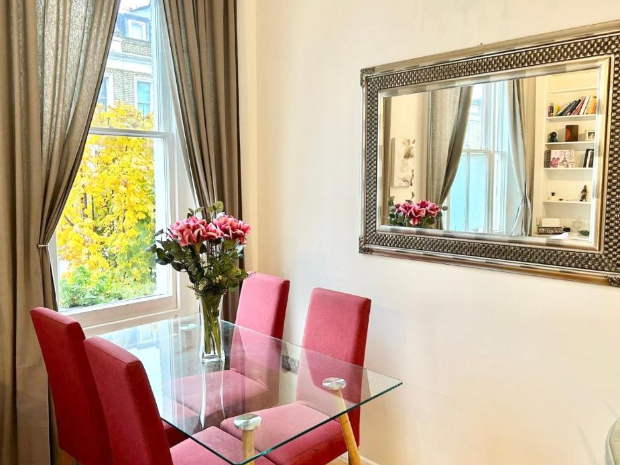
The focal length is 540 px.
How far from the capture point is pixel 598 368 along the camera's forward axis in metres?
2.00

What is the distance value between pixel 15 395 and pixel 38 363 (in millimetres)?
168

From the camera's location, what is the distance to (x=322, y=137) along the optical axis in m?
2.94

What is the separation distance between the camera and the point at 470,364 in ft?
7.81

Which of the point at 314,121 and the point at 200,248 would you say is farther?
the point at 314,121

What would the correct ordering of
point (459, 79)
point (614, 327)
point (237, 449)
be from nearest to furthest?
point (237, 449), point (614, 327), point (459, 79)

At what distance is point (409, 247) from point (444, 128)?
575 mm

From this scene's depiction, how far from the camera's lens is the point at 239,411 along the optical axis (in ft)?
6.00

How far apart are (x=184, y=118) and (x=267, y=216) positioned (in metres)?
0.77

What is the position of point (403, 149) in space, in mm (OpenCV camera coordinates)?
(442, -396, 2553)

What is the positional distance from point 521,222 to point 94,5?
226cm

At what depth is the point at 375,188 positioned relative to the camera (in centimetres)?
268

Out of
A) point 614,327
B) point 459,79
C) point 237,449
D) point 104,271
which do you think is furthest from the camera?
point 104,271

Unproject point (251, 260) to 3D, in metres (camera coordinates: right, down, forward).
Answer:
(-0.37, 0.18, 3.41)

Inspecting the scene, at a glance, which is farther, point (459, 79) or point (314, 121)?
point (314, 121)

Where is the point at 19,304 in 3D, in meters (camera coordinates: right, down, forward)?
(-1.33, 0.33, 2.46)

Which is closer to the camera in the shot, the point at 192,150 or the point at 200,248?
the point at 200,248

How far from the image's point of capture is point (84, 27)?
264 cm

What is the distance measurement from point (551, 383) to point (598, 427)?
22cm

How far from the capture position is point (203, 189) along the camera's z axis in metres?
3.15

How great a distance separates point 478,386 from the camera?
2362 mm

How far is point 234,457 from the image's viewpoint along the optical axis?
1579 mm

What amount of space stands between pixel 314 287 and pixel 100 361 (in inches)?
63.6
